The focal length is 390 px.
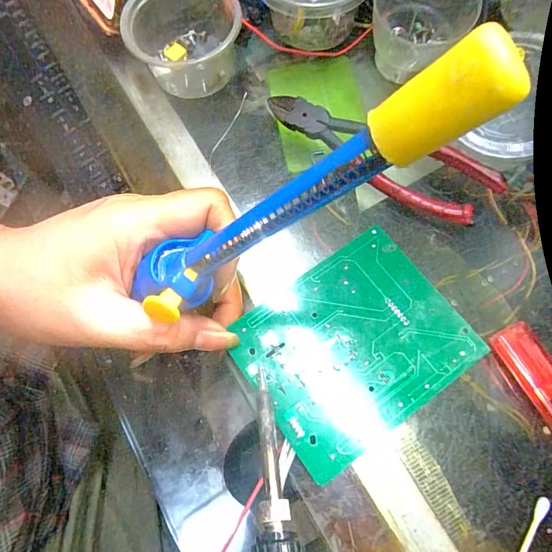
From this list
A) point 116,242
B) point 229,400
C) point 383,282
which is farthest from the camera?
point 229,400

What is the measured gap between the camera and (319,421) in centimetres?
19.7

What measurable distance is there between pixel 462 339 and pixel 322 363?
77 mm

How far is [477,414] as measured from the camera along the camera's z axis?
21.4cm

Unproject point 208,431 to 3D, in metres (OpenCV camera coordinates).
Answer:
(-0.057, 0.131, 0.331)

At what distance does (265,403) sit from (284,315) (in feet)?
0.156

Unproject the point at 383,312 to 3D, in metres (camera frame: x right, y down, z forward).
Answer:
(0.059, 0.020, 0.216)

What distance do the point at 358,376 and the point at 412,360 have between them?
3.0cm

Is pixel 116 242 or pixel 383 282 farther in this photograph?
pixel 383 282

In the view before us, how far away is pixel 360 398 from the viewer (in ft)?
0.658

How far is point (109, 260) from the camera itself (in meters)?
0.181

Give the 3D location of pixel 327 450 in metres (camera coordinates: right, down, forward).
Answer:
(0.025, 0.086, 0.193)

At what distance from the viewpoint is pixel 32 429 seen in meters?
0.339

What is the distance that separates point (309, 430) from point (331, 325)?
0.180ft

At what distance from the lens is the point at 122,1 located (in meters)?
0.262

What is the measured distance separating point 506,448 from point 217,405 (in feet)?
0.704

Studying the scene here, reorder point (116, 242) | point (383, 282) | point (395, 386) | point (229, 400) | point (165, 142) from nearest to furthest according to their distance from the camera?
point (116, 242), point (395, 386), point (383, 282), point (165, 142), point (229, 400)

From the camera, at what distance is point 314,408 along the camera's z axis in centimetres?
19.9

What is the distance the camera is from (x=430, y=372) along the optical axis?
8.01 inches

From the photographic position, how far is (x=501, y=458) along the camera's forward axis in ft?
0.680

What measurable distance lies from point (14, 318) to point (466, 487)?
0.789 ft

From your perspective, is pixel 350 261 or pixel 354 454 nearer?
pixel 354 454
